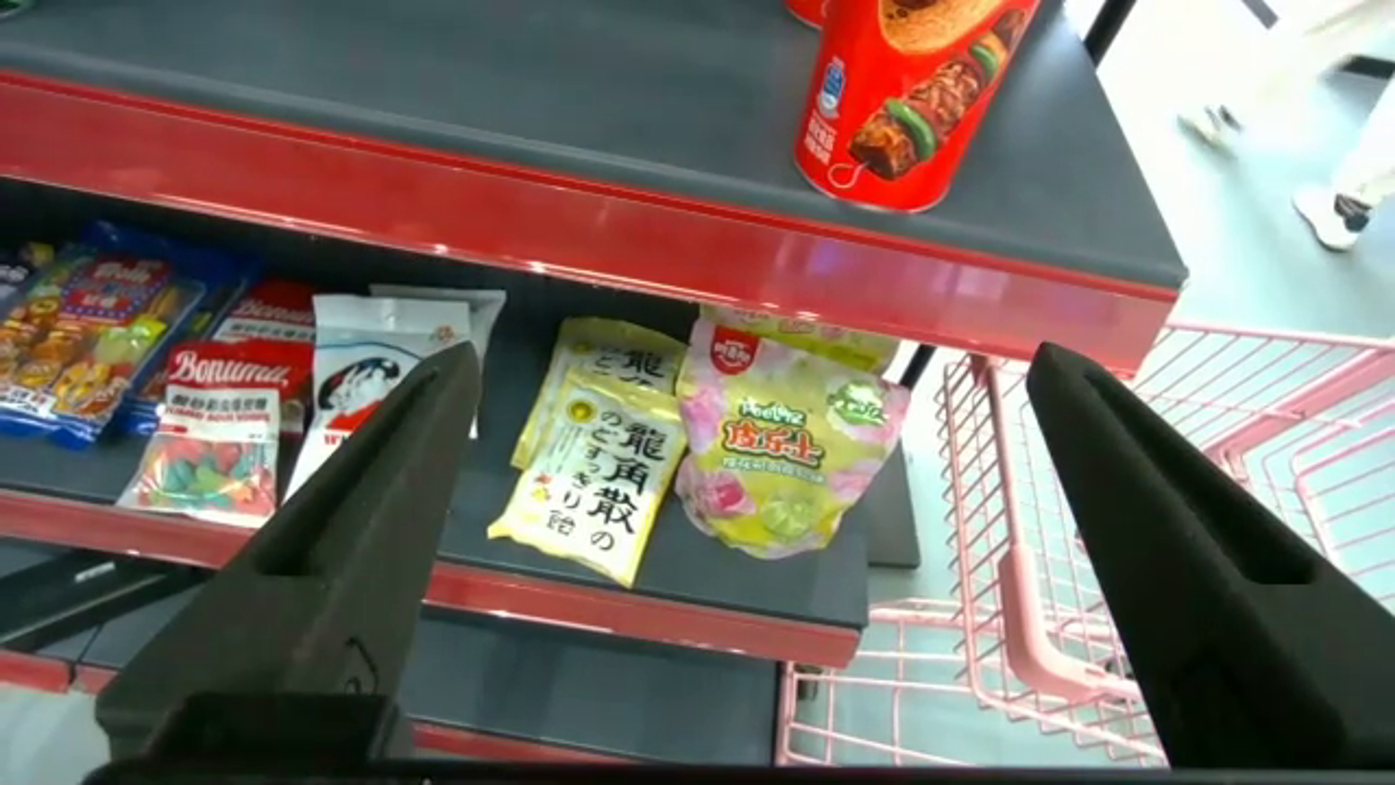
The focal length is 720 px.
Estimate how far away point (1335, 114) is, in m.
2.62
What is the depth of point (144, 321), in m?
0.67
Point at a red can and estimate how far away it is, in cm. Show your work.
Position in the image: (912, 62)
Opposite edges: (815, 71), (985, 110)
Apparent size = √((985 − 815)² + (110 − 71)²) = 174 px
Physical size ≈ 6.0 cm
Depth = focal length × physical size / apparent size = 720 × 6.0 / 174 = 24.8 cm
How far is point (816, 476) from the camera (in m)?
0.56
